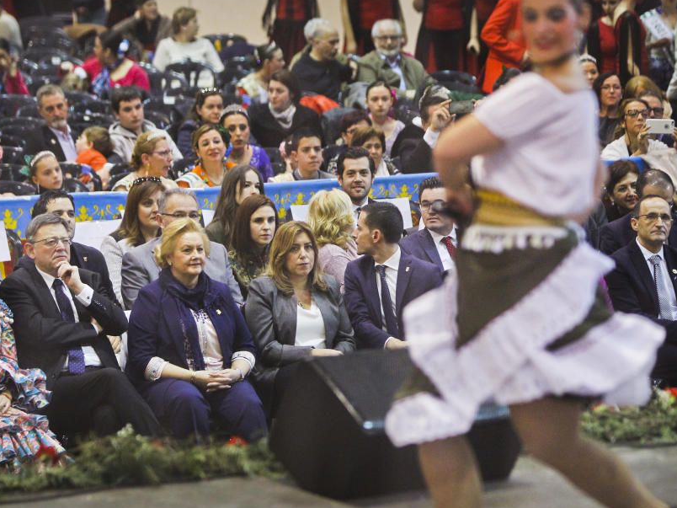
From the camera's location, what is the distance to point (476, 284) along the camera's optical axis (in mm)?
5293

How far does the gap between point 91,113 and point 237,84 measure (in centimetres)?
223

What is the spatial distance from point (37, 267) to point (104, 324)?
15.7 inches

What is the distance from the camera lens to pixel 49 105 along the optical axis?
16814 millimetres

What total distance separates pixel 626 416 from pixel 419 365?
11.7ft

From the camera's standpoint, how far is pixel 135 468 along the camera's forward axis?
7.64 meters

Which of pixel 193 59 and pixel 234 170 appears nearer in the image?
pixel 234 170

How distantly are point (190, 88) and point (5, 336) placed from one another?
11.5 meters

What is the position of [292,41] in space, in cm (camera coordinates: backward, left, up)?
(-2335, 47, 217)

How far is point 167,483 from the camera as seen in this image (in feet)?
25.3

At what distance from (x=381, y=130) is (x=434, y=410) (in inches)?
462

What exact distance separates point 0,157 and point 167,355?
230 inches

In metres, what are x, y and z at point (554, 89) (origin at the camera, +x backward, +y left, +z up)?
(-5.16, -0.49, 0.37)

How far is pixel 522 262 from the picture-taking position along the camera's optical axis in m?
5.23

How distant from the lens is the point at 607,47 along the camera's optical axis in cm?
1994

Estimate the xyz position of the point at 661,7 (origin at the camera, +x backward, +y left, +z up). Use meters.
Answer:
(-21.39, -3.02, 2.31)

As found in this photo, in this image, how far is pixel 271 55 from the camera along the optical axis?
20304 mm

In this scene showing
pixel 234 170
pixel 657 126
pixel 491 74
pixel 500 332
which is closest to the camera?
pixel 500 332

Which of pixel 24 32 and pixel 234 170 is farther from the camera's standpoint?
pixel 24 32

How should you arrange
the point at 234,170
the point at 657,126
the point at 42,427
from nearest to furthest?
1. the point at 42,427
2. the point at 234,170
3. the point at 657,126

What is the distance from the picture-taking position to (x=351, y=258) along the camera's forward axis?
11756 millimetres

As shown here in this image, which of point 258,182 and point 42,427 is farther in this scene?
point 258,182

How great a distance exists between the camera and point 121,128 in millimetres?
16611
